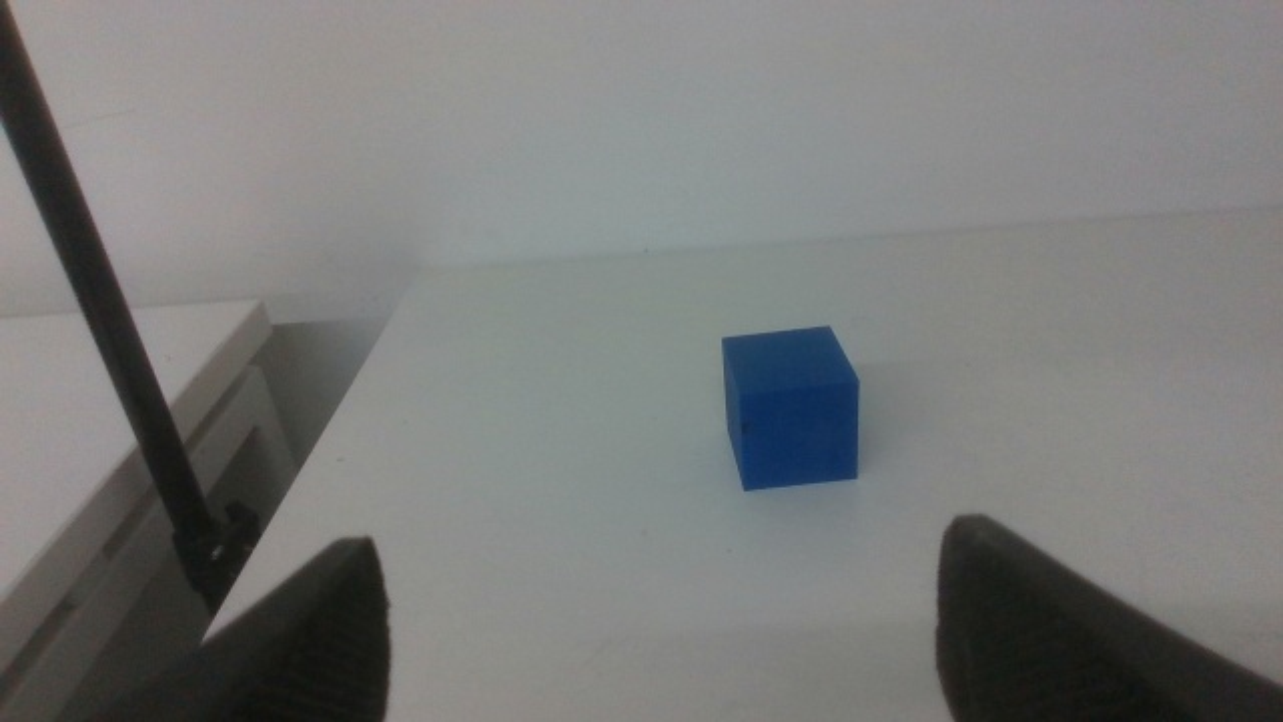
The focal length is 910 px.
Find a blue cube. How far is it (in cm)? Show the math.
Position in the image: (792, 410)
Endpoints: (785, 331), (801, 485)
Size in the image = sqrt((801 - 785)**2 + (485 - 331)**2) = 155 px
True size ~ 6.9 cm
Depth = focal length * true size / size in the image = 910 * 6.9 / 155 = 40.5 cm
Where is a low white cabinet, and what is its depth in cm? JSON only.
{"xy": [121, 422], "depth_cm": 51.3}
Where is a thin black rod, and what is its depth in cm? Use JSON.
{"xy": [99, 301], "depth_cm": 43.6}
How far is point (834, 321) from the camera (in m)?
0.531
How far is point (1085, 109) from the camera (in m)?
0.579
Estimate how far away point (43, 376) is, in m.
0.578
